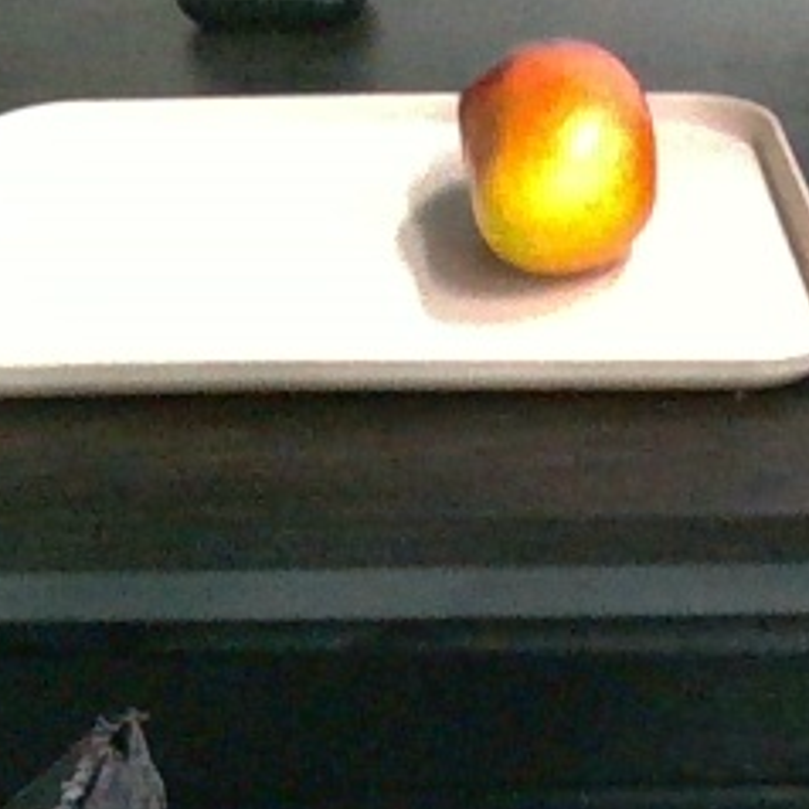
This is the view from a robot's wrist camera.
- Tell me the width of the mango near (562, 151) in the real world. Use mm. Digits only.
= 57
- Looking at this photo, what's the depth of the mango near (562, 151), in mm? Digits only.
= 393
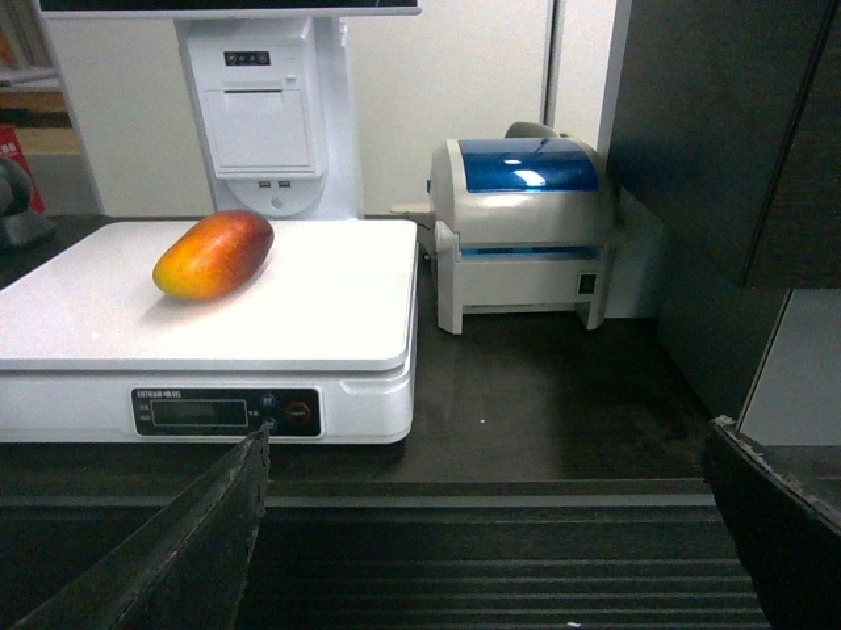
- Looking at this photo, what's the depth of the mango near (212, 253), in mm? Digits only.
= 409
